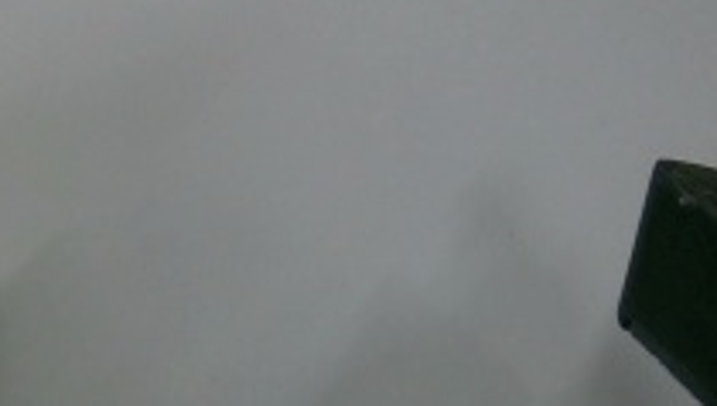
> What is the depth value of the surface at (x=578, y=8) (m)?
It's about 0.163 meters away.
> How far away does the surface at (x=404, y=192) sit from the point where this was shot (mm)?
Approximately 130 millimeters.
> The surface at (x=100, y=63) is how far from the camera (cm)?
Depth: 13.1 centimeters.
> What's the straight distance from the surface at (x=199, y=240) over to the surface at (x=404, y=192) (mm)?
My estimate is 36 millimeters.
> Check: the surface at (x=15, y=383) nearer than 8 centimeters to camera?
No.
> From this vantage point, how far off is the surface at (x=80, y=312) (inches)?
It's about 4.2 inches away.
